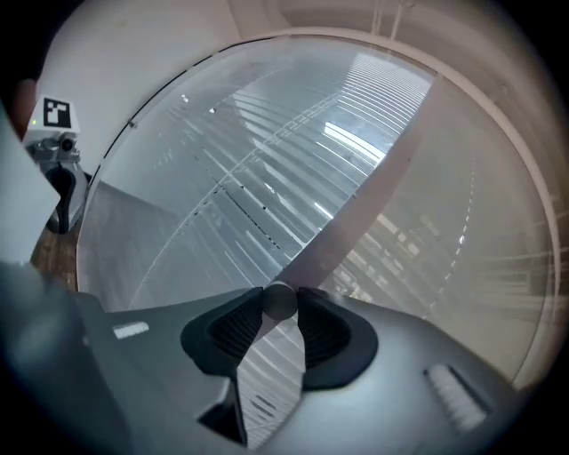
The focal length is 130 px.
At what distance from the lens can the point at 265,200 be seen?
15.9 centimetres

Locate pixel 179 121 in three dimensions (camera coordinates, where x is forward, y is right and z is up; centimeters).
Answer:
(27.9, -29.9, 29.3)

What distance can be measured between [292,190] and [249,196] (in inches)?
2.17

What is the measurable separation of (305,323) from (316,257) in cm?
5.5

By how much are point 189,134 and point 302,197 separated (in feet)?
1.004

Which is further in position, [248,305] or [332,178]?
[332,178]

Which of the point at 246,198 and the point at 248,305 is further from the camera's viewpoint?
the point at 246,198

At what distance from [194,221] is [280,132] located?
0.612 feet

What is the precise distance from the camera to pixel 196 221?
0.566ft

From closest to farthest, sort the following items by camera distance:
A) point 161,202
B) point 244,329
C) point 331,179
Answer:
point 244,329 → point 331,179 → point 161,202

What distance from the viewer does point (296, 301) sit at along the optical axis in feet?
0.331

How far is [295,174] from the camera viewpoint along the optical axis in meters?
0.160

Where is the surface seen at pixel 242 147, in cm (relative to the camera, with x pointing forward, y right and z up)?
(19.6, -6.4, 12.1)

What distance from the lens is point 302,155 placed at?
0.166m

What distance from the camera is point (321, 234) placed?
11.3 cm

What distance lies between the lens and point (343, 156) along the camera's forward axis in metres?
0.157

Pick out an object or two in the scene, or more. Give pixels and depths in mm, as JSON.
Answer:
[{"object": "small round knob", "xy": [280, 301], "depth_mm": 102}]

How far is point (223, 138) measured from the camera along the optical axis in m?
0.212
